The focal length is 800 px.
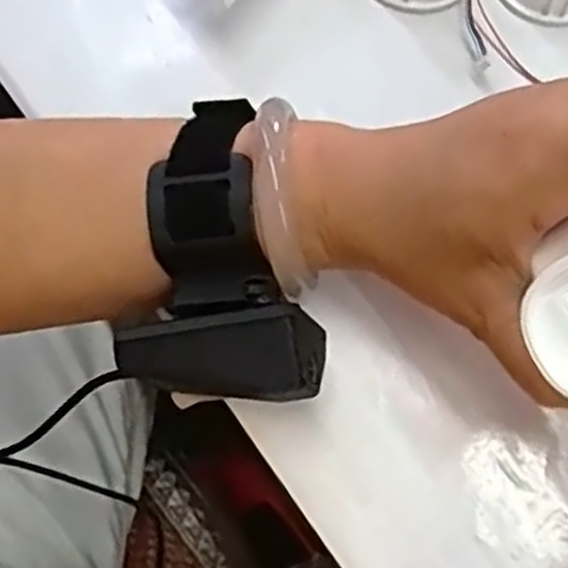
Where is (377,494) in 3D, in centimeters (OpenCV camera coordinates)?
(3.5, 7.9, 30.1)

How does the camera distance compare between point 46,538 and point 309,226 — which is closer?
point 309,226

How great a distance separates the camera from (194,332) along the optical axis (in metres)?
0.28

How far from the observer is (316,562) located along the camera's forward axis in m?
0.77

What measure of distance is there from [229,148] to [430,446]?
134 millimetres

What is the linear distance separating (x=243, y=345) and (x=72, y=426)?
0.28 m

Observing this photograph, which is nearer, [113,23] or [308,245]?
[308,245]

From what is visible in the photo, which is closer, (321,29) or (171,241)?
(171,241)

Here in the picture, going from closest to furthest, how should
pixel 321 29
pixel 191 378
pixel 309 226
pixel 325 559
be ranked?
1. pixel 309 226
2. pixel 191 378
3. pixel 321 29
4. pixel 325 559

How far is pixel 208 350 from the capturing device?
277 mm

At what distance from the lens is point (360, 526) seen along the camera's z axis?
0.30 m

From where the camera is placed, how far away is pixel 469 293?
0.24m

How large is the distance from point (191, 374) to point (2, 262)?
0.07 meters

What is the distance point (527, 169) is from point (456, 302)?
0.164 ft

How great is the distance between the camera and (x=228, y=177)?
0.27 meters

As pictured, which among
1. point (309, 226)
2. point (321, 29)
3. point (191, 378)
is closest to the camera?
point (309, 226)

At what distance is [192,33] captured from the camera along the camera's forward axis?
36.3 cm

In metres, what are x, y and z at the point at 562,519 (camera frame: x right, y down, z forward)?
(0.103, 0.087, 0.291)

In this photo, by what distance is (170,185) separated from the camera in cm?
26.9

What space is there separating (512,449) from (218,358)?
118 millimetres

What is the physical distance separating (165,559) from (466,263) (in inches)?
15.30

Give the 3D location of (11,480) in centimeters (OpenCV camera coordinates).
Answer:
(-15.3, 11.1, 47.9)

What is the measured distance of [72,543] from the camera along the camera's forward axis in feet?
1.61
